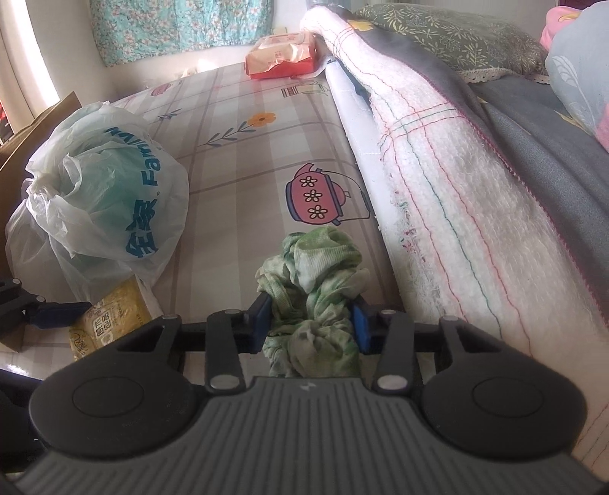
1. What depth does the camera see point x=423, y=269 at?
14.5 centimeters
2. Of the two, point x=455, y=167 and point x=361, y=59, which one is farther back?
Point x=361, y=59
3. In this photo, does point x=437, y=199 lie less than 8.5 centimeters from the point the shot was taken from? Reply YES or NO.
NO
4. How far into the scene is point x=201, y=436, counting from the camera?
3.9 centimeters
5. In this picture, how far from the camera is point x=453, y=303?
12.3 centimeters
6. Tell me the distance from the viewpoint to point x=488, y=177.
15.4 centimeters
